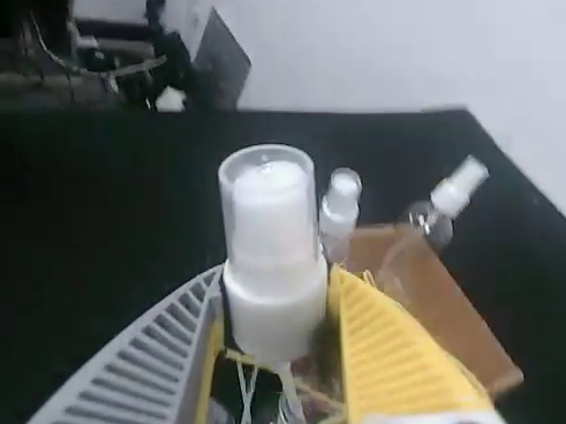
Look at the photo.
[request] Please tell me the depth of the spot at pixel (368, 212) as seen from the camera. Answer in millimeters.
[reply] 553
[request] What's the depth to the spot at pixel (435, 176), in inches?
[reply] 25.4
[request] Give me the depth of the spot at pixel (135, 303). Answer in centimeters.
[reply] 38.1
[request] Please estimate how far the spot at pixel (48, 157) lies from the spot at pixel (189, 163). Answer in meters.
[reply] 0.122
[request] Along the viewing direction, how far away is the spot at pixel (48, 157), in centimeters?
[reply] 45.8
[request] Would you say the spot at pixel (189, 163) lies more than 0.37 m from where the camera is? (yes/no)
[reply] yes
